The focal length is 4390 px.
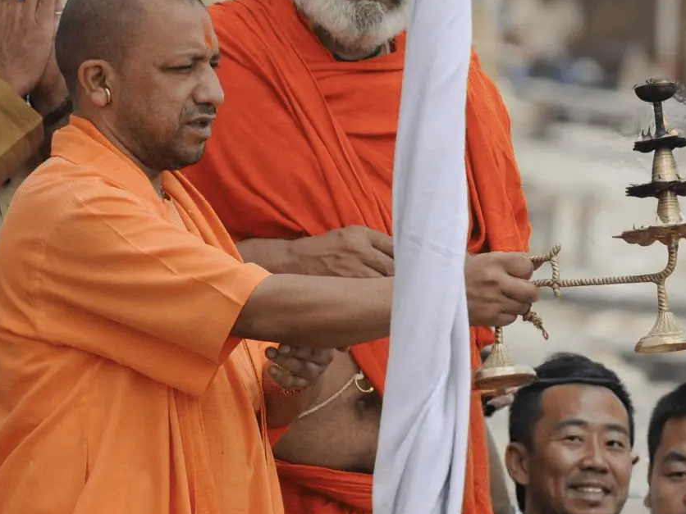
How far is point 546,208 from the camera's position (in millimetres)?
47824

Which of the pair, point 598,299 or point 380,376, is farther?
point 598,299

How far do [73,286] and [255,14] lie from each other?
2.24 meters

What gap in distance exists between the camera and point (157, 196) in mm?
8347

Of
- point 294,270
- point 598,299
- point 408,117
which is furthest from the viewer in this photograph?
point 598,299

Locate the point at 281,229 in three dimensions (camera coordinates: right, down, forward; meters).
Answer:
(-0.14, -0.06, 9.69)

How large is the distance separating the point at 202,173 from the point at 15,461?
1.88 metres

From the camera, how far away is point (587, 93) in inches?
2358

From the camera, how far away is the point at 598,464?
35.5ft

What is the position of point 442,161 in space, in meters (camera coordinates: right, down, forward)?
(0.17, -0.16, 7.50)

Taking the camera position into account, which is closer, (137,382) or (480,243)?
(137,382)

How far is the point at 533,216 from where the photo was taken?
47.9 metres

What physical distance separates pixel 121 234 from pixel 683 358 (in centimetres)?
2422

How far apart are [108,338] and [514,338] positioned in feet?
98.6

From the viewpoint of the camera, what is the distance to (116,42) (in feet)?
27.3

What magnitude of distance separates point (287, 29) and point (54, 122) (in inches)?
22.8

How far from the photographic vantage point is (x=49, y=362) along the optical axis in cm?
810

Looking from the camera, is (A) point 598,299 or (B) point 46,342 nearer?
(B) point 46,342

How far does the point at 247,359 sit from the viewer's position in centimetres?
853

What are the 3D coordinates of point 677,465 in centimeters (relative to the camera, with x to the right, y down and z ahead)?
(85, 53, 1123)

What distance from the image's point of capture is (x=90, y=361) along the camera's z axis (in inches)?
319

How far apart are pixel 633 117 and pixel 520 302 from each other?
0.59 m

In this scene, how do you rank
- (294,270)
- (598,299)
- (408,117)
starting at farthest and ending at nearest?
(598,299), (294,270), (408,117)
